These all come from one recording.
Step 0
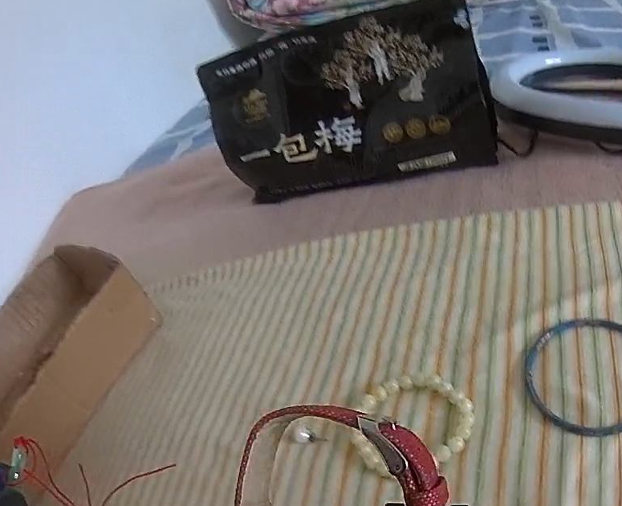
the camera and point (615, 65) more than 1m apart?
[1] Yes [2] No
2
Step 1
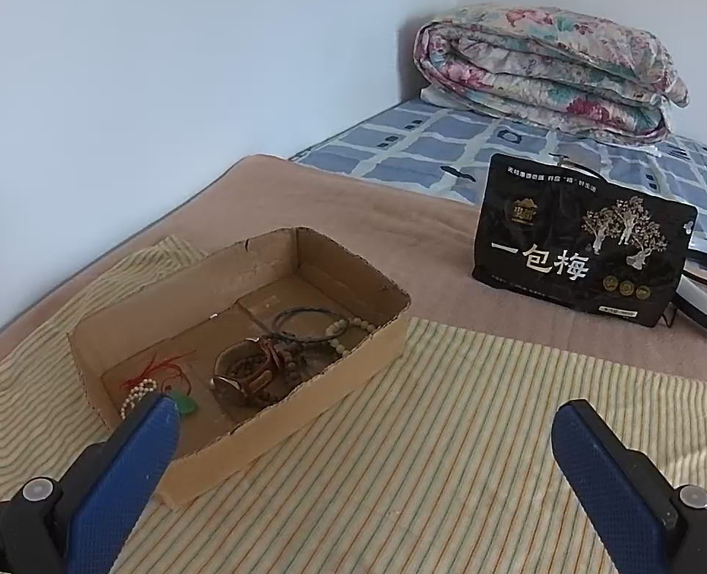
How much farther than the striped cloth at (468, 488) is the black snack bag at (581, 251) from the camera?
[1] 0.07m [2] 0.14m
2
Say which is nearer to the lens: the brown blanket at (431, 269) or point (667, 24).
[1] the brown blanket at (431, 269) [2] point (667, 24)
1
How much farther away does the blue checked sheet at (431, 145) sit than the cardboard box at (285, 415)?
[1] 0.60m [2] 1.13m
1
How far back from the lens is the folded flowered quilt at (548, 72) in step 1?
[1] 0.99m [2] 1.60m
1
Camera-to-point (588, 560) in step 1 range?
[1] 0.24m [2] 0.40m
1
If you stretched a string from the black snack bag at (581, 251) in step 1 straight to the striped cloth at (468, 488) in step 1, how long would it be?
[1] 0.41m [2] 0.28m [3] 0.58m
2
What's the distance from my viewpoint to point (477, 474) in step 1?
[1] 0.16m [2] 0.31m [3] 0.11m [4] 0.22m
2
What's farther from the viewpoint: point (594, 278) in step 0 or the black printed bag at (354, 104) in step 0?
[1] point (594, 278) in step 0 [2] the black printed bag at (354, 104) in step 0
2
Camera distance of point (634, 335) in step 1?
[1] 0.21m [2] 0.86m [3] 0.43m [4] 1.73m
3
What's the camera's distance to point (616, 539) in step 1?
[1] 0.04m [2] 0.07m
2
